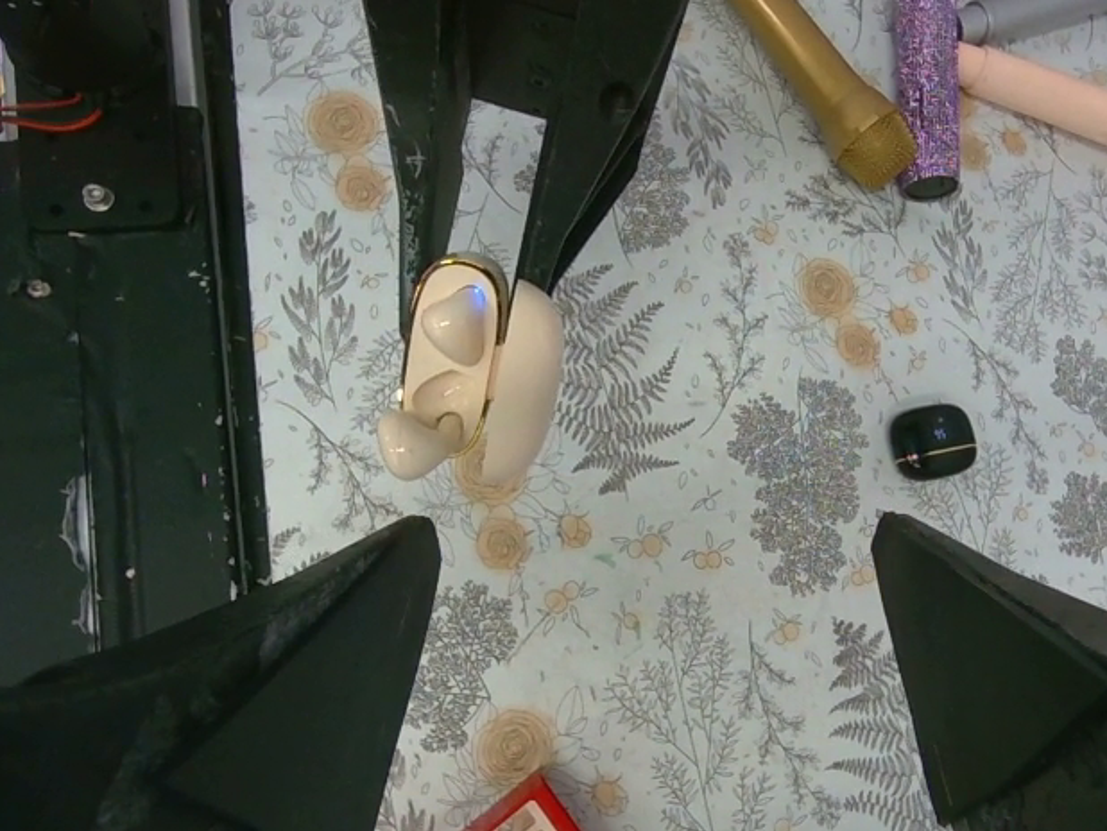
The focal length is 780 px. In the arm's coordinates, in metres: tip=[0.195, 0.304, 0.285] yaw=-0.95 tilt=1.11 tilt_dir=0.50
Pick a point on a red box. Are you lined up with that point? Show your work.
Red box: at (527, 824)
Going straight down, the gripper lands at: (537, 582)
Offset right in the image ≈ -0.001 m
Offset up in the image ≈ -0.122 m
Image right, in the arm's axes = (cos(yaw), sin(yaw)) = (cos(-0.95), sin(-0.95)) = (0.582, -0.813)
Image up, in the arm's axes = (-sin(yaw), cos(yaw)) = (0.813, 0.582)
Move = offset right × image right + offset up × image up = -0.001 × (0.582, -0.813) + (-0.122) × (0.813, 0.582) = (-0.100, -0.070) m
Target = tip + move = (0.195, 0.304) + (-0.100, -0.070) = (0.095, 0.234) m
Length of the move = √((-0.100)² + (-0.070)²) = 0.122 m
Lined up (within 0.02 m)? 0.122 ≥ 0.02, so no
